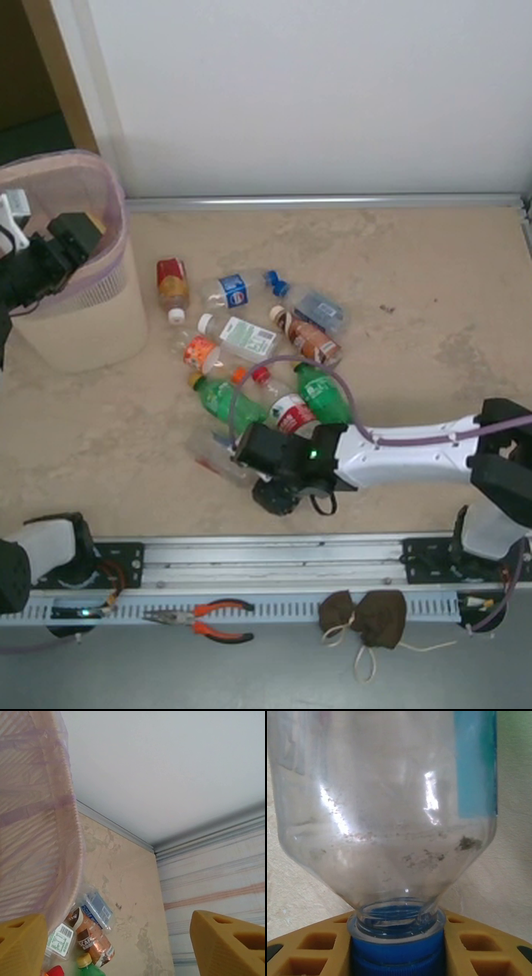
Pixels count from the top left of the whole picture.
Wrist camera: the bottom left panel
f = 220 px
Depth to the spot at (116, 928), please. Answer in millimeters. ~621 mm
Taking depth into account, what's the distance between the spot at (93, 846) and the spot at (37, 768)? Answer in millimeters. ~474 mm
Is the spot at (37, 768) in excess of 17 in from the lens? No
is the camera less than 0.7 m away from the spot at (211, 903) No
